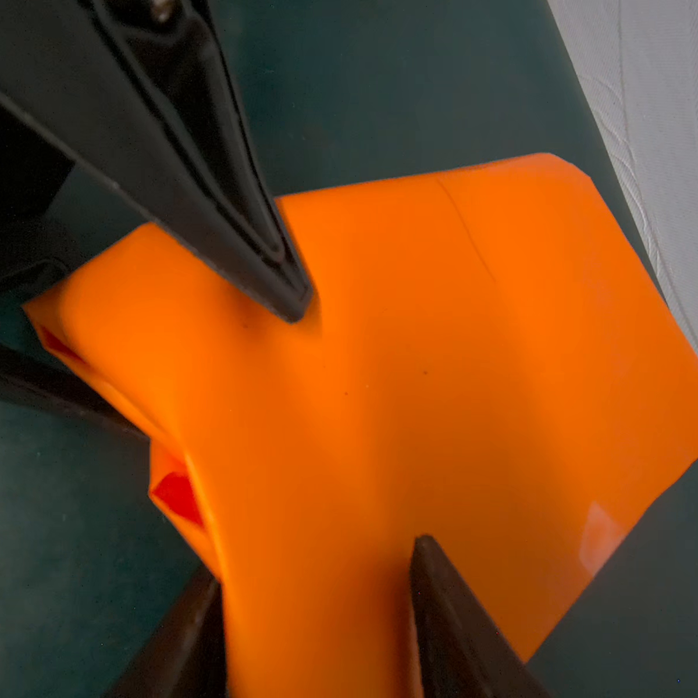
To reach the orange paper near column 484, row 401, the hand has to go right.
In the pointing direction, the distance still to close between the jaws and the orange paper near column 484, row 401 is 4.6 cm.
